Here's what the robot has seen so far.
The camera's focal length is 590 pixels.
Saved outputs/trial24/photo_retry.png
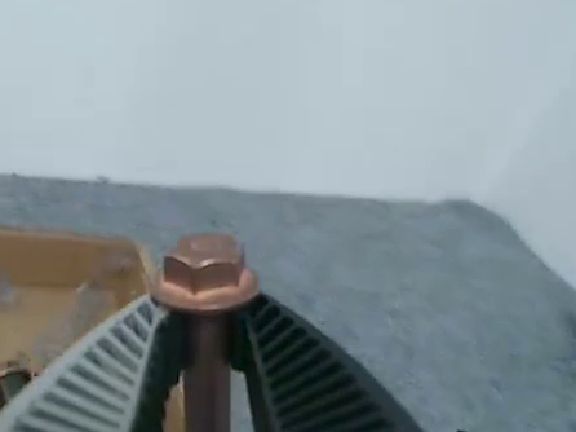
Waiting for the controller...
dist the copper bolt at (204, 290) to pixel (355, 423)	4 centimetres
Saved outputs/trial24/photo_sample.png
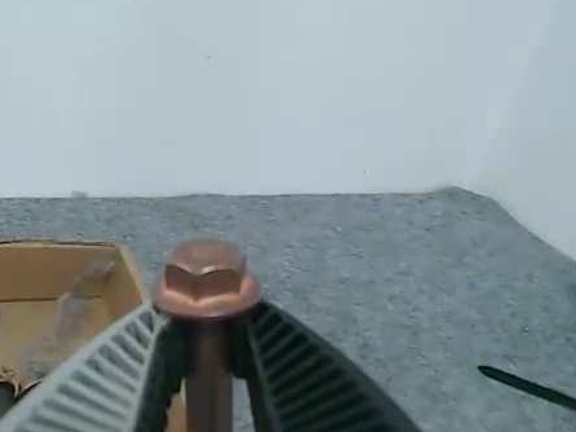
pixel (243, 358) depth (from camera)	12 centimetres
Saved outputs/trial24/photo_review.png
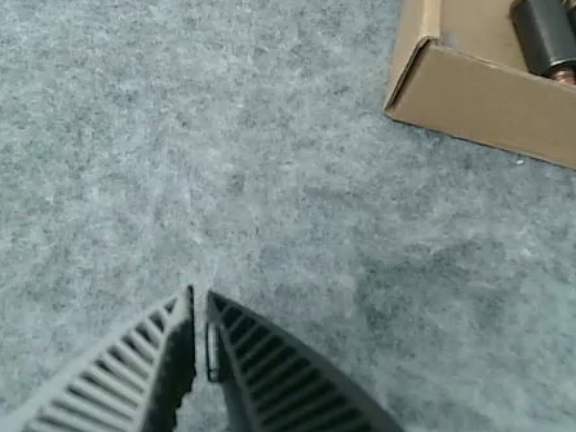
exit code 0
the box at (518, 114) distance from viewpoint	23 centimetres
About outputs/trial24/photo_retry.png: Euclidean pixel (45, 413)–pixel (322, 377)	4 centimetres
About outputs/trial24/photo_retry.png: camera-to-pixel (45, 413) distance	8 centimetres
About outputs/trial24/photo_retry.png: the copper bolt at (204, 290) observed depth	11 centimetres
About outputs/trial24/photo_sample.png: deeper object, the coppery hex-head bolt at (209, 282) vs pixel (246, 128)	pixel (246, 128)
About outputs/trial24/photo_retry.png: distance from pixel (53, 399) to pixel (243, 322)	4 centimetres
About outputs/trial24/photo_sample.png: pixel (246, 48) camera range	58 centimetres
